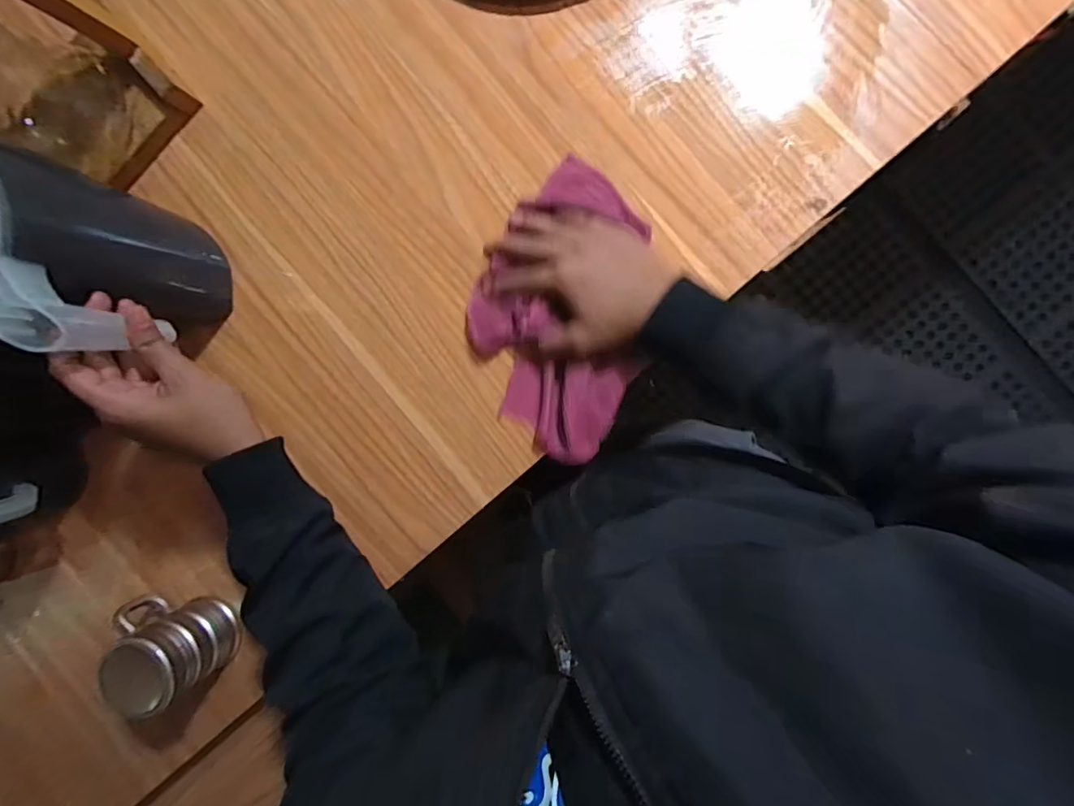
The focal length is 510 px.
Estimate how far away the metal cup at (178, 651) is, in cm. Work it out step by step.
Opposite edges: (102, 658), (233, 658)
Physical size: about 12.7 cm
Apparent size = 233 - 102 = 131 px
Distance from the camera = focal length * physical size / apparent size = 510 * 12.7 / 131 = 49.4 cm
